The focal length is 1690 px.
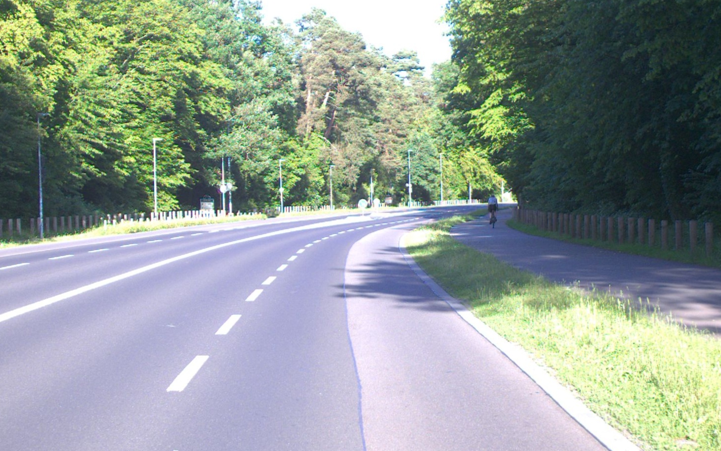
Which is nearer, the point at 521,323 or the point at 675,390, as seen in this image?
the point at 675,390

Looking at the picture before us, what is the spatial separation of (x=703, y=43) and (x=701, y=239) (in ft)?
21.4

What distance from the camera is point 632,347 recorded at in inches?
623

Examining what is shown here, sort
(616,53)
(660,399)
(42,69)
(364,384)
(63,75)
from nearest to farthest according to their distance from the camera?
(660,399) < (364,384) < (616,53) < (42,69) < (63,75)

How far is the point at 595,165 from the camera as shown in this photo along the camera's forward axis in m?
61.9

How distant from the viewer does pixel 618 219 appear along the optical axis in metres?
50.7

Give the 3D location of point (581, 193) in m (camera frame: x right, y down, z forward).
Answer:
(8.71, -1.26, 66.84)

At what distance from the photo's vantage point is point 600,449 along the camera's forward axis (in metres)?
10.5

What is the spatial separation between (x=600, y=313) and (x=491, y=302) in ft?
13.6

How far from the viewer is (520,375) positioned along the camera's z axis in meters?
14.6

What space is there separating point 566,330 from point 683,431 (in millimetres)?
7653

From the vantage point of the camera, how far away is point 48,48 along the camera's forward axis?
73.3 meters

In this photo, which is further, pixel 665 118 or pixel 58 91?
pixel 58 91

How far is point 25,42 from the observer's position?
70.2 metres

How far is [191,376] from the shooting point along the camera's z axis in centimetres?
1426

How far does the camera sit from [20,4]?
73.0 m

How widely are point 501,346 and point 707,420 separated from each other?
6258 mm

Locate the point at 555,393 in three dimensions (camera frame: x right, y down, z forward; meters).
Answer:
(1.54, 1.33, 13.44)

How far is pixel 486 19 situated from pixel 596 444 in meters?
45.8

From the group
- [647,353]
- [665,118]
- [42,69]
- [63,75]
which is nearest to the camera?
[647,353]

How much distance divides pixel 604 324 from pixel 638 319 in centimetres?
51

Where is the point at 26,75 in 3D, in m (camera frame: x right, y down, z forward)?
(-14.17, -6.33, 71.78)

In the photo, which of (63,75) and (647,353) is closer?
(647,353)
